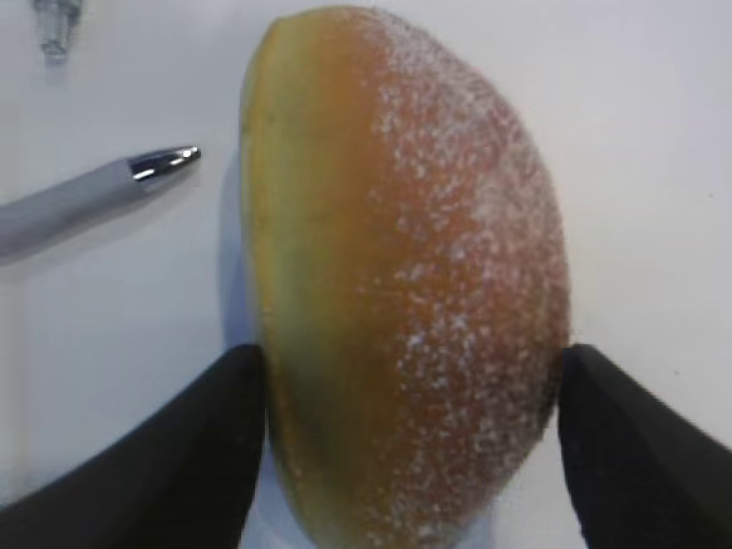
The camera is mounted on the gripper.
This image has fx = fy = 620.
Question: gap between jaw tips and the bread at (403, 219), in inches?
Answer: About 1.6 in.

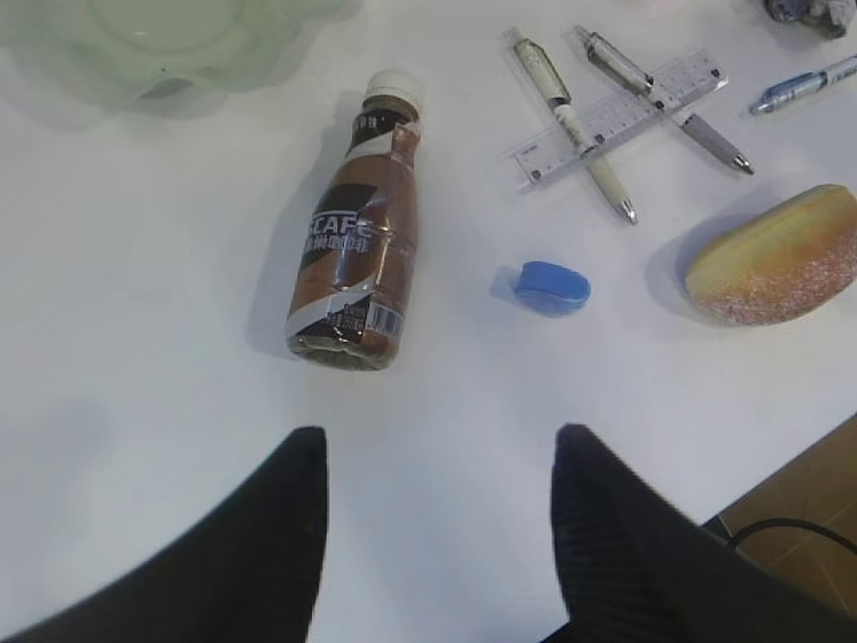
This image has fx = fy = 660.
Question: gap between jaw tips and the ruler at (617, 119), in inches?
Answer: About 14.0 in.

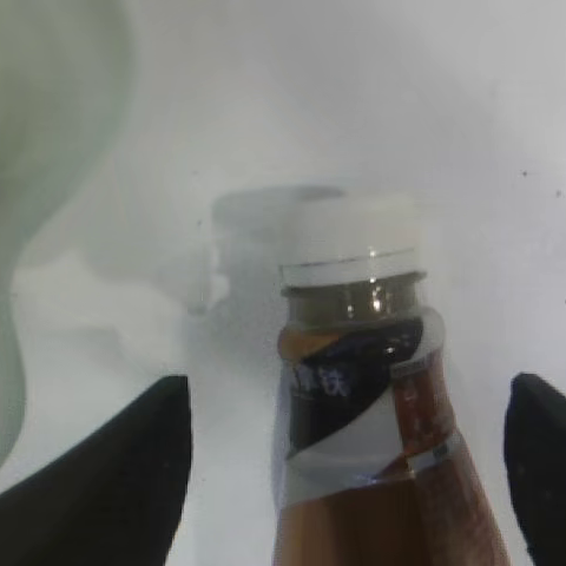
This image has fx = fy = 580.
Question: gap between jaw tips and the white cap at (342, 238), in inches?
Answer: About 1.5 in.

